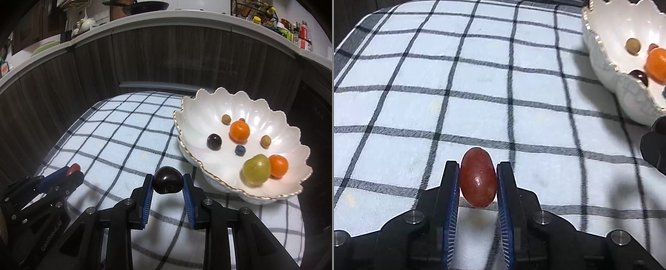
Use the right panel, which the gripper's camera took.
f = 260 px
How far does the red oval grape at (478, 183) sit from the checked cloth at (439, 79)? Around 0.17 m.
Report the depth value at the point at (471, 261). I'd estimate 0.15 m.
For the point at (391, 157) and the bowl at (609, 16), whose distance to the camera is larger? My answer is the bowl at (609, 16).
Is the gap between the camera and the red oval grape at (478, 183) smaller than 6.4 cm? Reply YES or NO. NO
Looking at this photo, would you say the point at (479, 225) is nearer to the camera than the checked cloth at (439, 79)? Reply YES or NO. YES
